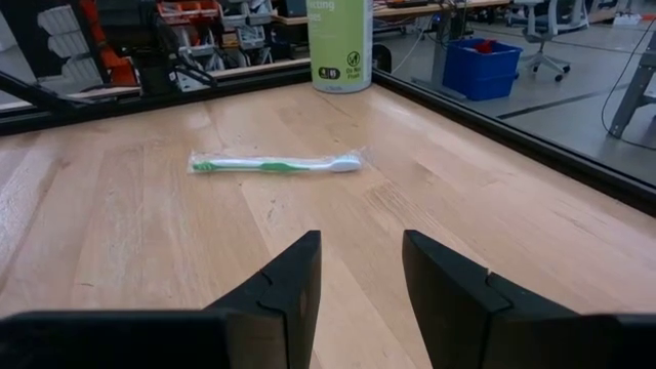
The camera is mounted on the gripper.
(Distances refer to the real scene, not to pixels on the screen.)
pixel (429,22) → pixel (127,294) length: 458.3 centimetres
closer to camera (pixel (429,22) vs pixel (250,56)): pixel (250,56)
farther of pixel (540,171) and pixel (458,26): pixel (458,26)
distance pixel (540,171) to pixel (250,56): 196.5 centimetres
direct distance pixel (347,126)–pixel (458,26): 293.6 centimetres
